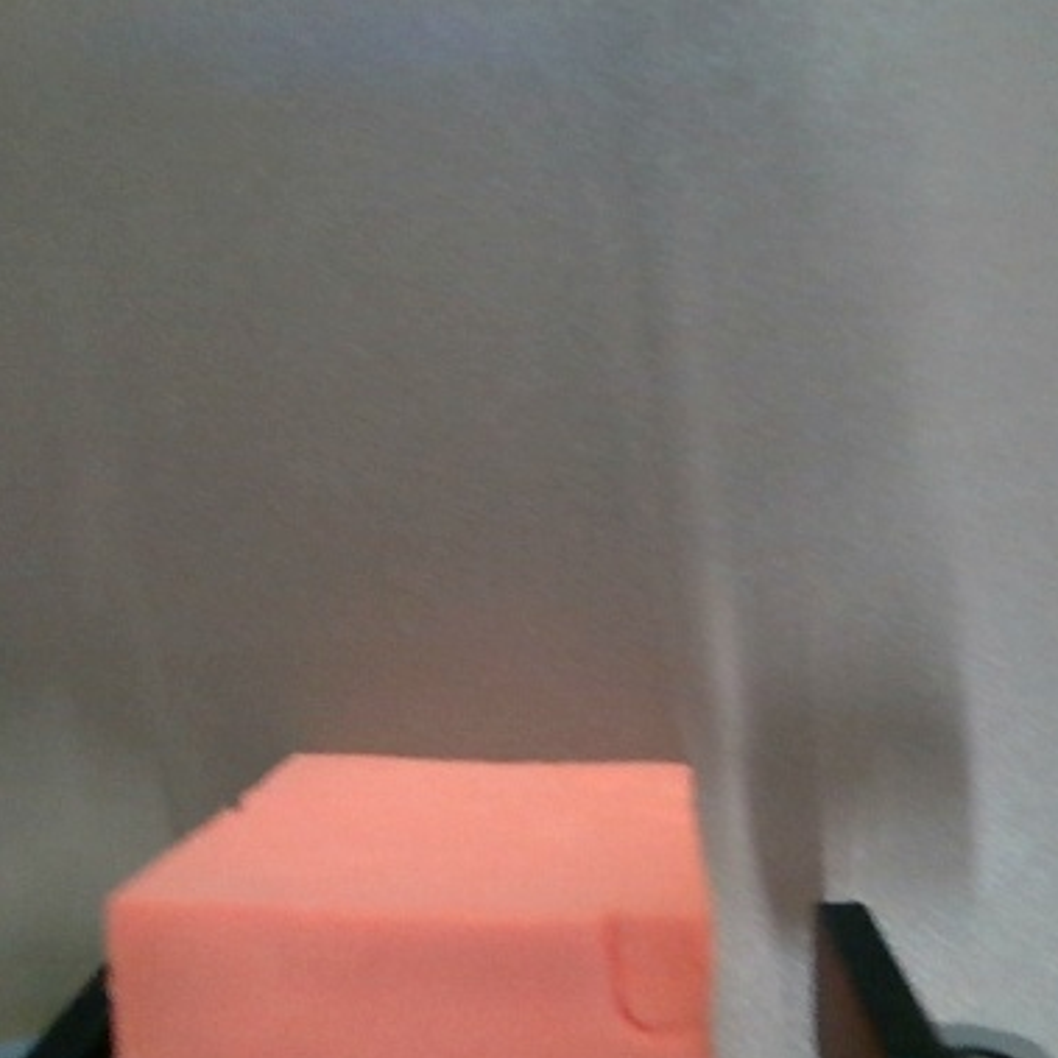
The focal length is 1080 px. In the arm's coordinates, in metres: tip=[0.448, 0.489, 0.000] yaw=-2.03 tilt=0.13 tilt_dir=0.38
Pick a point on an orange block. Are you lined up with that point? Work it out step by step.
Orange block: pixel (414, 981)
Where the gripper would land: (510, 927)
Offset right in the image ≈ 0.001 m
Offset up in the image ≈ 0.018 m, after correcting for the viewing angle (in raw pixels, the point is below the landing spot)
Image right, in the arm's axes = (cos(yaw), sin(yaw)) = (cos(-2.03), sin(-2.03)) = (-0.443, -0.896)
Image up, in the arm's axes = (-sin(yaw), cos(yaw)) = (0.896, -0.443)
Move = offset right * image right + offset up * image up = 0.001 * (-0.443, -0.896) + 0.018 * (0.896, -0.443) = (0.016, -0.009) m
New position = tip + move = (0.448, 0.489) + (0.016, -0.009) = (0.464, 0.480) m
Distance to move = sqrt(0.016^2 + (-0.009)^2) = 0.018 m
Lined up (within 0.02 m)? 0.018 < 0.02, so yes
